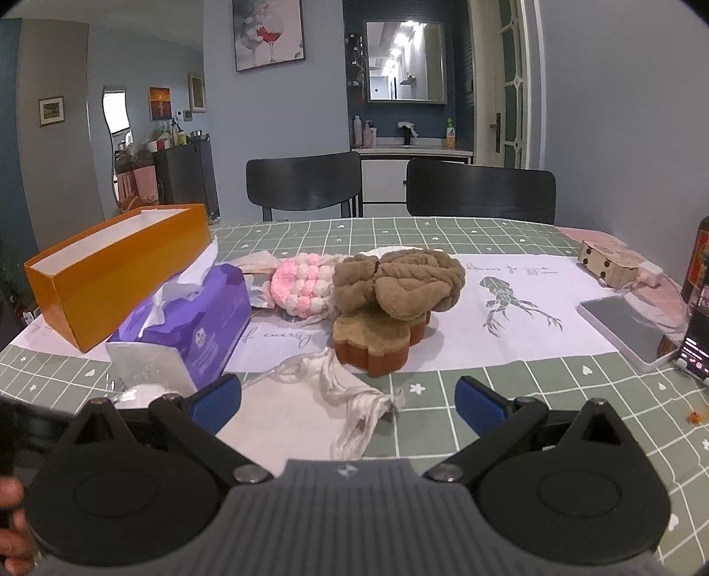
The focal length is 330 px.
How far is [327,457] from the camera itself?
8.84 inches

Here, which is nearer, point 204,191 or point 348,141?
point 348,141

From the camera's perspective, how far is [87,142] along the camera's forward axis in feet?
6.048

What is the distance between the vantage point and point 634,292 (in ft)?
1.349

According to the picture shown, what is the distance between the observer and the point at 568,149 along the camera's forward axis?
0.867 m

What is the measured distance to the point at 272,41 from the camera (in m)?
1.541

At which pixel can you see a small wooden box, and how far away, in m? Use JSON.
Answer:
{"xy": [606, 263], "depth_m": 0.436}

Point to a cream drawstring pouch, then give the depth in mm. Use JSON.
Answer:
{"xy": [309, 425], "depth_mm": 252}

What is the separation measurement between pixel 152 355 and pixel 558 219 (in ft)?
4.024

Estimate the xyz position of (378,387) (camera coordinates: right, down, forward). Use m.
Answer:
(0.024, 0.082, 0.296)

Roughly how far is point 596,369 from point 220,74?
7.688ft

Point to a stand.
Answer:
[681,363]

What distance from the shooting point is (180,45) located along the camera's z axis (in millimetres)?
2731

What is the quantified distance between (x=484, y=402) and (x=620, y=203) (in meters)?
0.897

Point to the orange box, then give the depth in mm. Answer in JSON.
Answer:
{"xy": [116, 269], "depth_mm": 376}

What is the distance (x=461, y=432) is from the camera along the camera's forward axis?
0.242m

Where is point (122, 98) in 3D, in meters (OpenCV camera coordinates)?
(-2.167, -1.878, 2.122)

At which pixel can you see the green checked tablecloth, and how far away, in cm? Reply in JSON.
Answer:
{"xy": [566, 383], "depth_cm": 27.2}

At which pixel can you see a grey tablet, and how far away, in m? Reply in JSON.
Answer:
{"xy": [629, 328], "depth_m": 0.320}

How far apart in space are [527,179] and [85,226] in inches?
114.03

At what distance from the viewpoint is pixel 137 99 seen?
7.636 feet

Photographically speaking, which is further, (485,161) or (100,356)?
(485,161)

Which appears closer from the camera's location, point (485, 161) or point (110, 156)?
point (485, 161)
